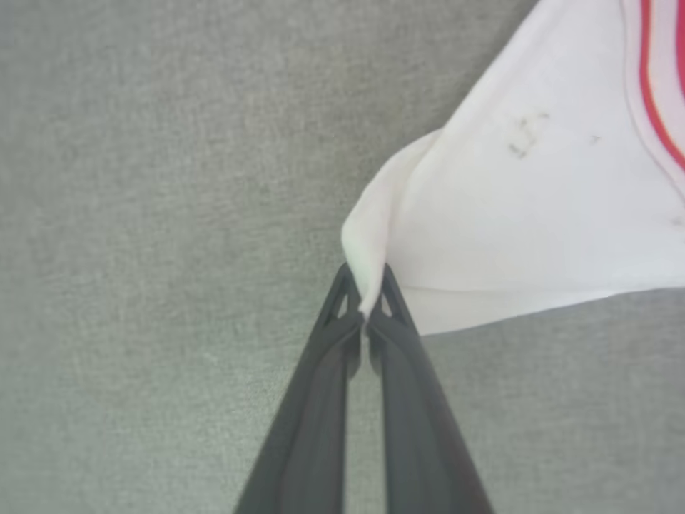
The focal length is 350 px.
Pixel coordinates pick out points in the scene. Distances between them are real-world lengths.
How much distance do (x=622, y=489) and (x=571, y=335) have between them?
71 mm

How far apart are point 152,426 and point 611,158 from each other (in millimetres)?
204

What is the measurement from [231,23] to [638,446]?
217mm

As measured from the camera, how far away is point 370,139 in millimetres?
118

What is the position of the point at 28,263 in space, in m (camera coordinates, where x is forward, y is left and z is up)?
(0.153, 0.131, -0.003)

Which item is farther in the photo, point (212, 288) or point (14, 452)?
point (14, 452)

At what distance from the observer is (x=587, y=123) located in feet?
0.347

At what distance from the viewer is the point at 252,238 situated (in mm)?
131

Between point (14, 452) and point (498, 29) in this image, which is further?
point (14, 452)

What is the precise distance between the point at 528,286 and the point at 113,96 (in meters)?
0.168

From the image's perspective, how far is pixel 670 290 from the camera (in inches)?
4.23

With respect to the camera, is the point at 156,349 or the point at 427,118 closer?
the point at 427,118

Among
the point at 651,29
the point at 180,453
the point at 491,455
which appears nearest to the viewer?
the point at 651,29

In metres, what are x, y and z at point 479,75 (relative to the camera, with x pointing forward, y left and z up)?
(0.109, -0.045, 0.061)

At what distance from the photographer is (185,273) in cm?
13.8

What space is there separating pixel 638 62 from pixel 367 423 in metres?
0.159

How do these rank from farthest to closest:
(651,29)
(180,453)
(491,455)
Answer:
(180,453), (491,455), (651,29)

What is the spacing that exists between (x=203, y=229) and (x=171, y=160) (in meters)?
0.028

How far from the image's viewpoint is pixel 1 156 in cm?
14.9

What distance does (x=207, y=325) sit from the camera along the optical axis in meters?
0.139

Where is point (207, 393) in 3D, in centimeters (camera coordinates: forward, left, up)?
(14.4, 5.4, -5.4)

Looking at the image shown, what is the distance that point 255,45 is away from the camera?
0.400 feet

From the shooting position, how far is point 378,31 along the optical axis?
0.113 meters
